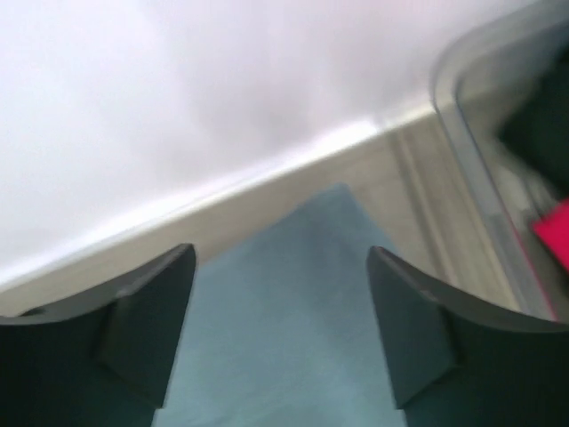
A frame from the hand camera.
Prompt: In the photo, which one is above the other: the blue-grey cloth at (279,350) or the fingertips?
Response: the fingertips

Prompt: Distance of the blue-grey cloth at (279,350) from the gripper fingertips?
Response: 18.1 cm

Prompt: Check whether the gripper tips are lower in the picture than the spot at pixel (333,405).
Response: no

